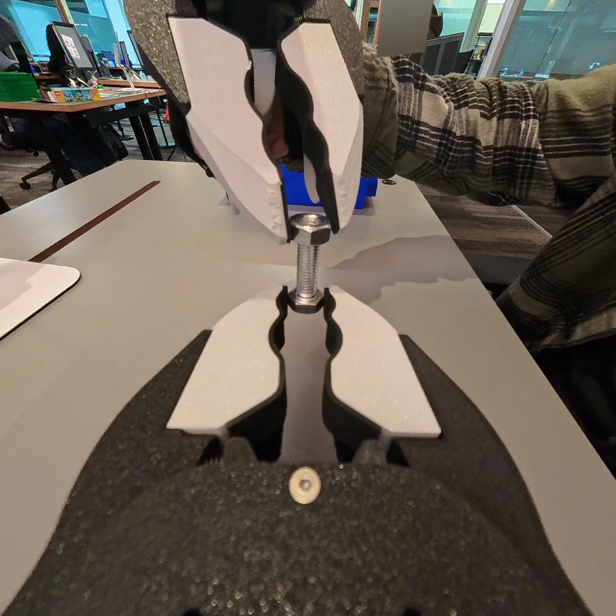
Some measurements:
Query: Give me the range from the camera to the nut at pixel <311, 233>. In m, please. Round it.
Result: Around 0.10 m.
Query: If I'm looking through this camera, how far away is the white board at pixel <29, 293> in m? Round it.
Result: Around 0.29 m.
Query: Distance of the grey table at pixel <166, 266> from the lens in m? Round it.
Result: Around 0.34 m.
